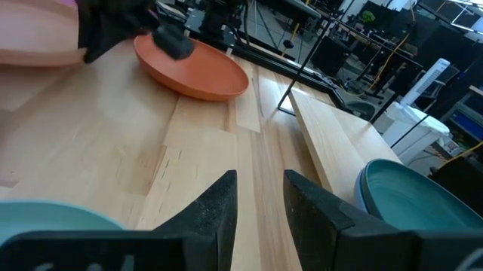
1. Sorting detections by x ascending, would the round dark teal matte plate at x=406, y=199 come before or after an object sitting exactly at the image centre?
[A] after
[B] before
[A]
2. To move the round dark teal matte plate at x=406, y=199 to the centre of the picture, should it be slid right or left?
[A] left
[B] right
[A]
